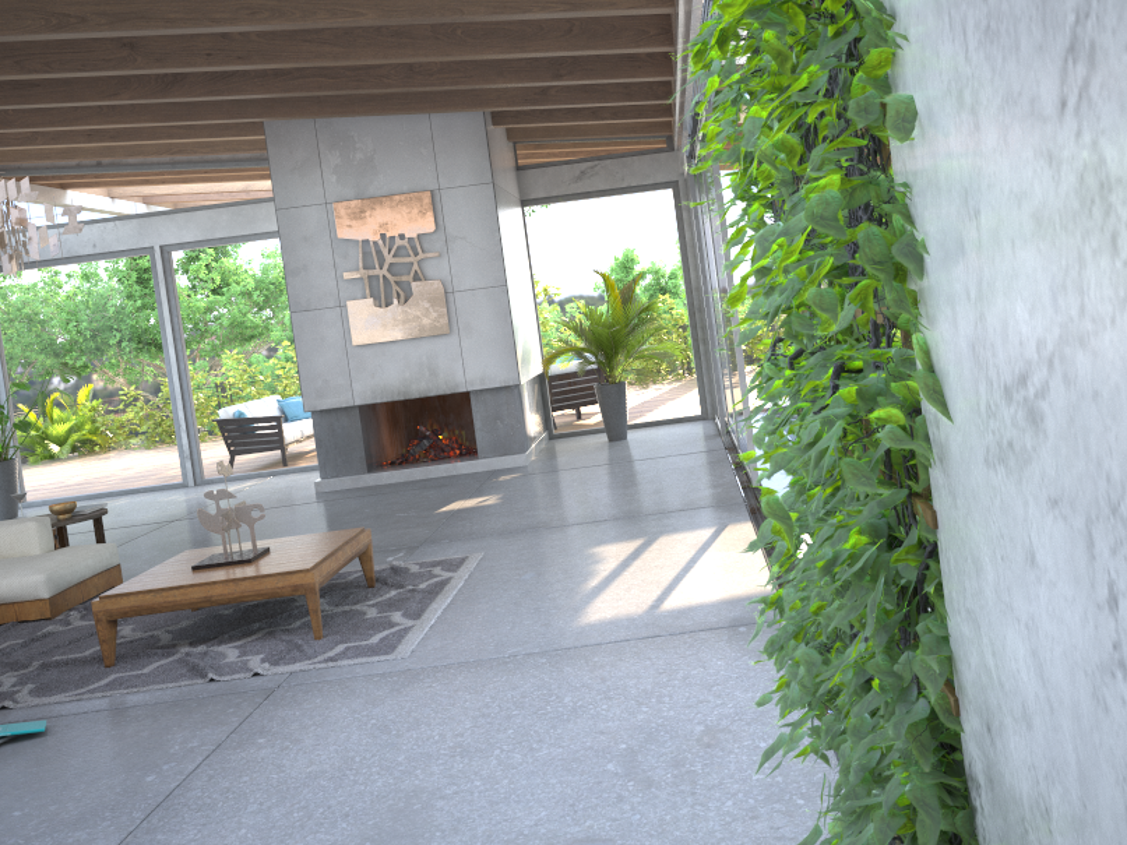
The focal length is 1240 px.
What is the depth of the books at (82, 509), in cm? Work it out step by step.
Edge pixels: (50, 512), (107, 505)
Real size ≈ 39.8 cm
Apparent size = sqrt((107 - 50)^2 + (512 - 505)^2) = 57 px
Depth = focal length * real size / apparent size = 1240 * 39.8 / 57 = 865.8 cm
